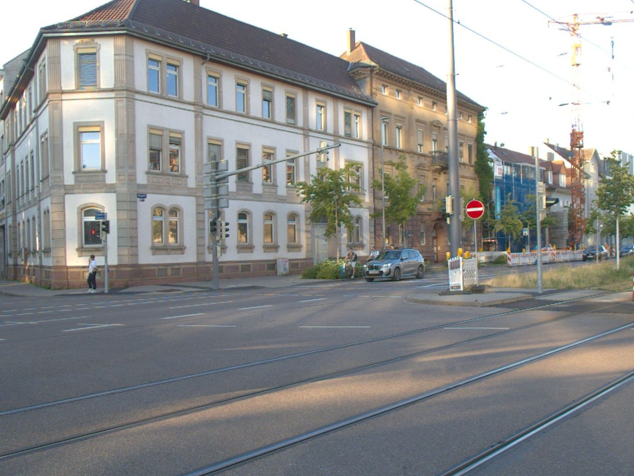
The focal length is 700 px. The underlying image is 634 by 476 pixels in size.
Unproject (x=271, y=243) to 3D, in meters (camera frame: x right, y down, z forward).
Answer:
(-2.87, 0.32, 44.29)

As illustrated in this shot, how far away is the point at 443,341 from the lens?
1159 centimetres

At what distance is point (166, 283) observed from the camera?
36428 mm

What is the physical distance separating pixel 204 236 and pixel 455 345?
95.6 feet

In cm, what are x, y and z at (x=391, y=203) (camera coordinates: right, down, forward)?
(531, -235, 4993)

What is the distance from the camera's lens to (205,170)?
114ft

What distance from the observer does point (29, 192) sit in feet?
151

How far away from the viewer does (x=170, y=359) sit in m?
10.2

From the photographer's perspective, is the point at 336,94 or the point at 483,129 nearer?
the point at 336,94

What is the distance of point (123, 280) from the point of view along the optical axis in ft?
113

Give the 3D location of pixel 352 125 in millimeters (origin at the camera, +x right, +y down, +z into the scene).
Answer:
(2580, -7927, 51934)

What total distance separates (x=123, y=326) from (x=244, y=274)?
1018 inches

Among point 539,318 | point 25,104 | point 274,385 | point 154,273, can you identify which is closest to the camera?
point 274,385

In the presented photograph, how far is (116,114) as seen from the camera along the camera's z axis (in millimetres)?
34753

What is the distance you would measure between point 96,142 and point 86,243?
15.8 feet

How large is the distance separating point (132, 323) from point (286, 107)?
30970 millimetres

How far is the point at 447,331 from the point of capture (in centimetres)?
1276

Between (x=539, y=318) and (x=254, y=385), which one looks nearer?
(x=254, y=385)

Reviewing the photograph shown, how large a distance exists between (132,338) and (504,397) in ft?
26.7

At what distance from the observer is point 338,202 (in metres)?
42.9

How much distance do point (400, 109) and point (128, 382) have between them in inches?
2046

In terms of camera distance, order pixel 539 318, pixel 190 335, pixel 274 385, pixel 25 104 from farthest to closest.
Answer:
pixel 25 104 > pixel 539 318 > pixel 190 335 > pixel 274 385

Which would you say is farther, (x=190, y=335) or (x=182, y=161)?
(x=182, y=161)
